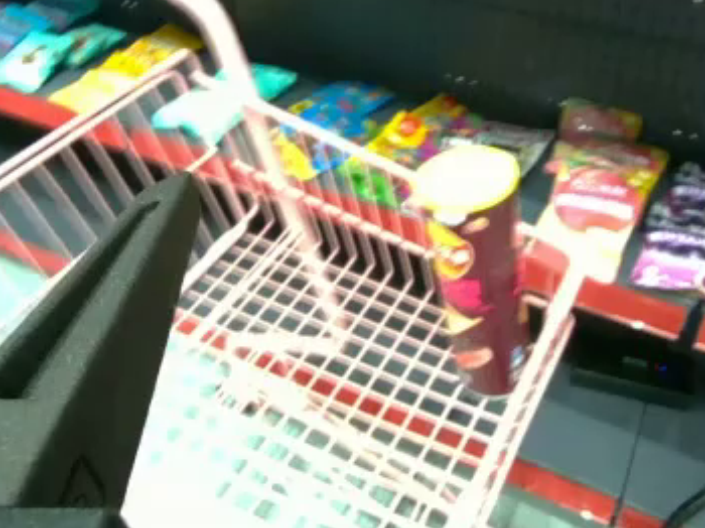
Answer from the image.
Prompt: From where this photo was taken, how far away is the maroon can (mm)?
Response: 444

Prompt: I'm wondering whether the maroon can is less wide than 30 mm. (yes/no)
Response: No.

